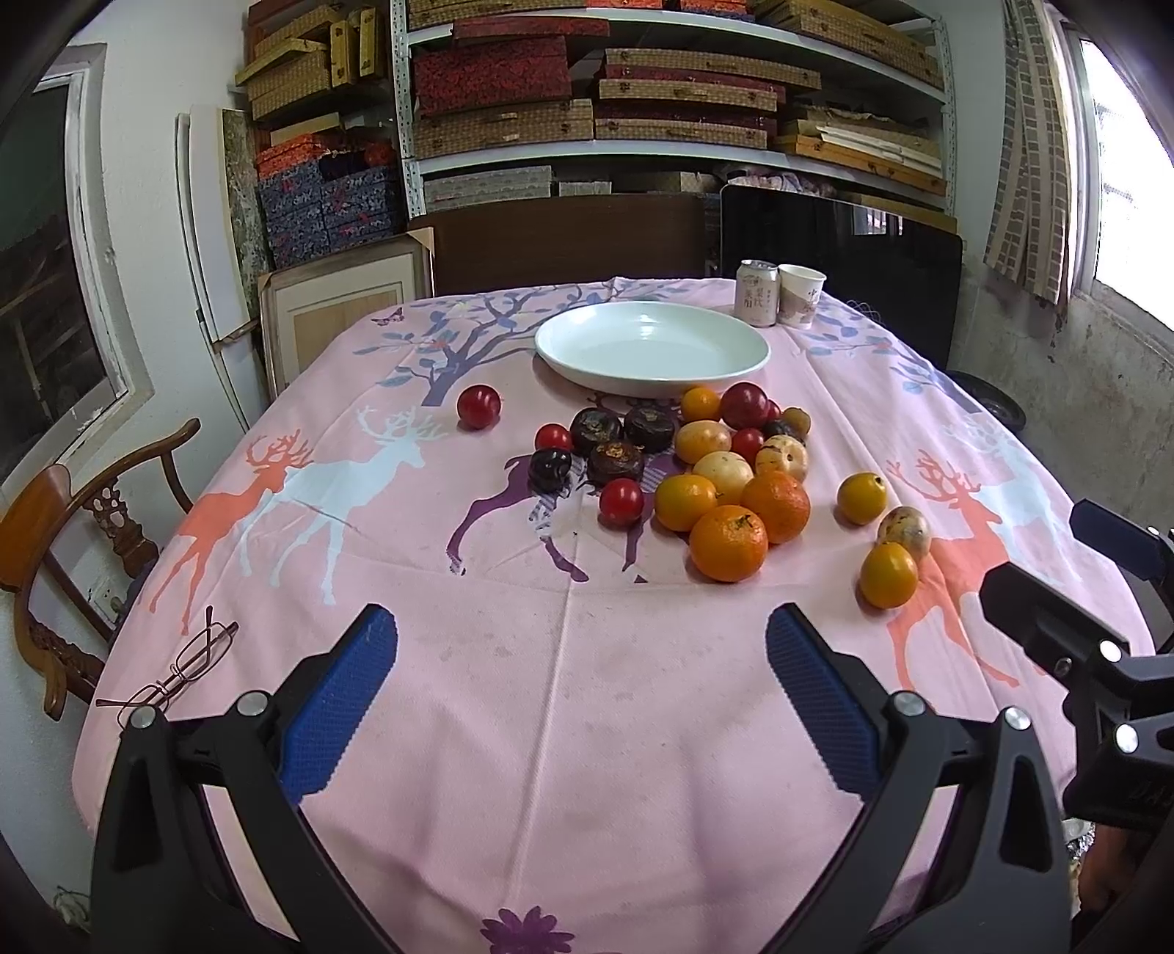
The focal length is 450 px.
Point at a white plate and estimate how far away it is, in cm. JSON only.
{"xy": [633, 349], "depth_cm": 50.8}
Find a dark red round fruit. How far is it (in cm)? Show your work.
Position in the image: (478, 405)
Edges: (479, 384), (479, 429)
Apparent span = 429 - 384 = 45 px
True span ≈ 4.0 cm
Distance from the camera = focal length * true span / apparent span = 450 * 4.0 / 45 = 40.0 cm
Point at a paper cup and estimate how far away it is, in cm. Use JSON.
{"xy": [800, 286], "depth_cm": 53.9}
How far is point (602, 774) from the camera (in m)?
0.170
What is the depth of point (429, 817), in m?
0.151
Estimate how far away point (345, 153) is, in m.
1.137
